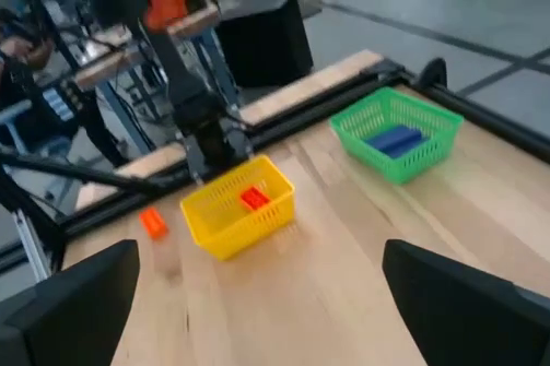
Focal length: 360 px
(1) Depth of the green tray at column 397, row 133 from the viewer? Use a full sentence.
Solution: The camera sees the green tray at column 397, row 133 at a depth of 53.0 centimeters.
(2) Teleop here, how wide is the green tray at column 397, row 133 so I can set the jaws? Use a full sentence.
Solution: From the image, the width of the green tray at column 397, row 133 is estimated at 16.5 centimeters.
